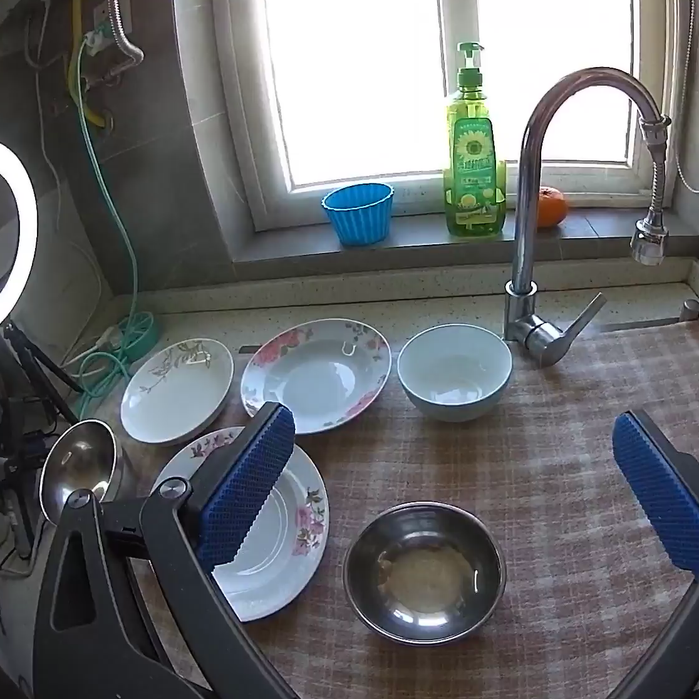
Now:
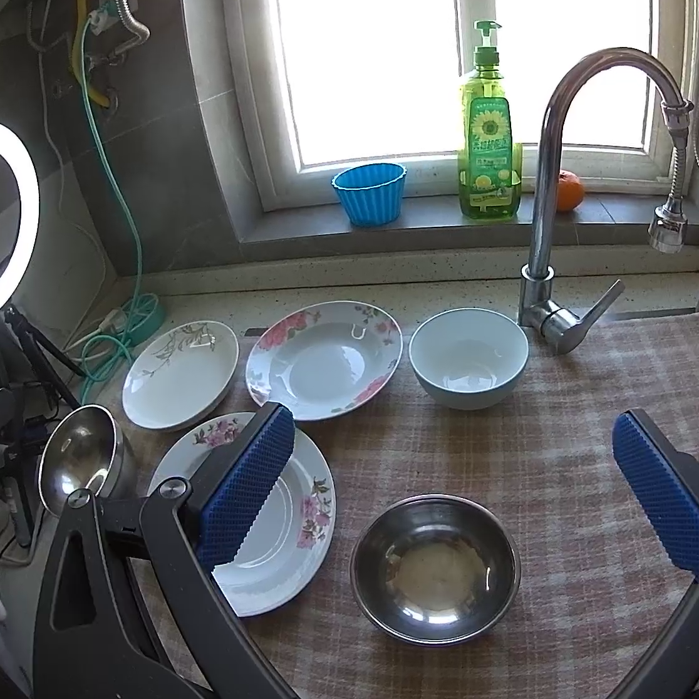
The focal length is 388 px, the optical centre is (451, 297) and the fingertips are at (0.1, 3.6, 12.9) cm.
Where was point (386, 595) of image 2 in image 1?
[377, 599]
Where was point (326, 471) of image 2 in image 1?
[319, 482]
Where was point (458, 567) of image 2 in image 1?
[446, 572]
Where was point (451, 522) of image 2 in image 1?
[439, 528]
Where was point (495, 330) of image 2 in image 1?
[480, 345]
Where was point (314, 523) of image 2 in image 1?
[308, 531]
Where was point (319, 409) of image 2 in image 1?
[311, 423]
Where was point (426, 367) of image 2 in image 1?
[414, 382]
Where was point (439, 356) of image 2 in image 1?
[426, 370]
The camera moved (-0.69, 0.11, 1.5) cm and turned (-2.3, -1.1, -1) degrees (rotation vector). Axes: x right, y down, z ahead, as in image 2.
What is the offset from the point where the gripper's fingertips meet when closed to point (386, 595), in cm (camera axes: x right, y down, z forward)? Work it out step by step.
In image 1: (377, 599)
Lens distortion: too large to triangulate
Depth by eye ≈ 20.4 cm
Right of the camera ≈ -4.4 cm
Down from the camera ≈ 20.4 cm
Offset = (right, down, depth) - fingertips = (-4.4, 20.4, 20.4) - (0.1, 3.6, 12.9) = (-4.5, 16.8, 7.5) cm
Would closing now pinch that exact spot? no
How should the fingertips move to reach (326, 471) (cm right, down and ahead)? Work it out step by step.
In image 1: (319, 482)
Lens distortion: too large to triangulate
Depth by eye ≈ 28.8 cm
Right of the camera ≈ -10.4 cm
Down from the camera ≈ 14.5 cm
Offset = (right, down, depth) - fingertips = (-10.4, 14.5, 28.8) - (0.1, 3.6, 12.9) = (-10.5, 10.9, 15.9) cm
Would closing now pinch that exact spot? no
